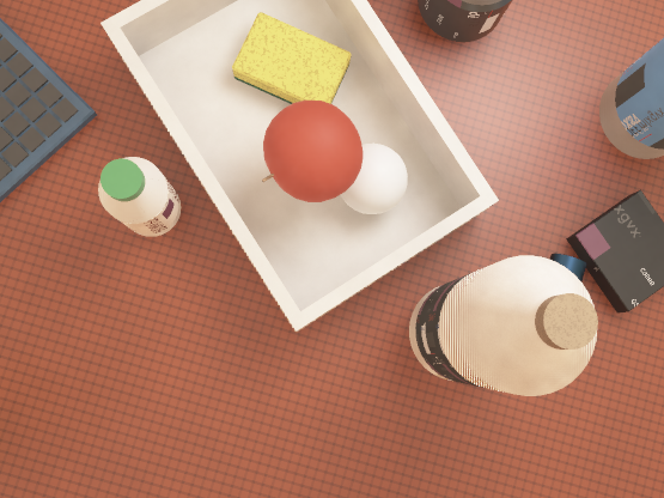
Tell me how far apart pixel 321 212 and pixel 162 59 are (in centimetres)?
20.2

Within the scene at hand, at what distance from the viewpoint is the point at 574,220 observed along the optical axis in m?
0.761

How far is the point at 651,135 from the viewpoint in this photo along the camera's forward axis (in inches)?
27.88

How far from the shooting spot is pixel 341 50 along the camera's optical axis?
73.7 centimetres

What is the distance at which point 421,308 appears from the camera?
696 millimetres

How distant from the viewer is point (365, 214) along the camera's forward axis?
75.0 cm

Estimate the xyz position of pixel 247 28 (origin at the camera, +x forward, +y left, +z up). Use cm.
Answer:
(76.5, 7.9, 20.5)

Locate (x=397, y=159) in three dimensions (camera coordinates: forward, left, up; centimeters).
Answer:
(70.6, -5.7, 7.7)

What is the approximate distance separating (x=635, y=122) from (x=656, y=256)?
12.3 cm

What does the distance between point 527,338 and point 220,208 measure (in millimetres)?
301

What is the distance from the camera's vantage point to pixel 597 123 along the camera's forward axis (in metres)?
0.773

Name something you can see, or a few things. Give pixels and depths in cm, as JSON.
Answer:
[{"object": "sponge", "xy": [290, 62], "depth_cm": 73.4}, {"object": "ball", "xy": [377, 181], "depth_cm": 69.2}]

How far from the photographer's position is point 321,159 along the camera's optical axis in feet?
2.080

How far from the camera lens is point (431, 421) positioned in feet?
2.408
